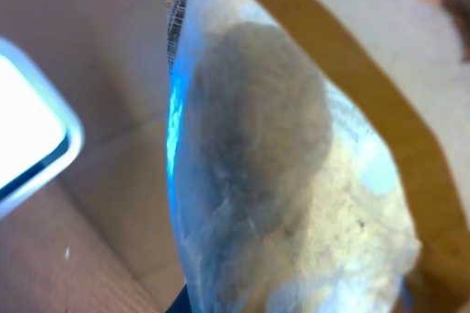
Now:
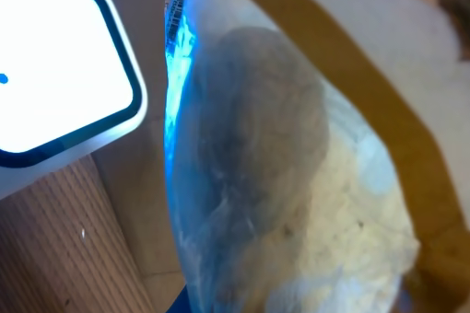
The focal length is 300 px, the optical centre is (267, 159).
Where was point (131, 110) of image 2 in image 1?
[64, 144]
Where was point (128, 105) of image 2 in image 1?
[60, 141]
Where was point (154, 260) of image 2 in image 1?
[143, 260]
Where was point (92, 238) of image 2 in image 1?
[77, 255]
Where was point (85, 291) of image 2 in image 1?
[80, 300]
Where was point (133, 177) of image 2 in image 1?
[102, 193]
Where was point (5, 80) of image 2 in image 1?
out of view
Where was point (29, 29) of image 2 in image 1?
out of view
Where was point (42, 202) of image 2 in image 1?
[20, 235]
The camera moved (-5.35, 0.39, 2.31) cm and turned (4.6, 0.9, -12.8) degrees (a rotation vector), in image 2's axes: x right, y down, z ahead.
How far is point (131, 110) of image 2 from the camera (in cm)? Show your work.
Match in image 1: (64, 144)
Lens distortion: small
Corrected for the turn = (64, 144) rotated by (-4.6, -0.9, 12.8) degrees = (64, 123)
Parallax in x = 64 − 131 = -67 px
Pixels from centre = 64 − 267 = -203 px
Depth = (focal length × move right − pixels from centre × move ahead) / parallax = (300 × (-5.35) − (-203) × 2.31) / (-67) = (-1605 − (-468.93)) / (-67) = -1136.07 / (-67) = 17.0 cm
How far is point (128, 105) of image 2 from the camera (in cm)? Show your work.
Match in image 1: (60, 141)
Lens distortion: small
Corrected for the turn = (60, 141) rotated by (-4.6, -0.9, 12.8) degrees = (61, 119)
Parallax in x = 61 − 128 = -67 px
Pixels from centre = 61 − 267 = -206 px
Depth = (focal length × move right − pixels from centre × move ahead) / parallax = (300 × (-5.35) − (-206) × 2.31) / (-67) = (-1605 − (-475.86)) / (-67) = -1129.14 / (-67) = 16.9 cm
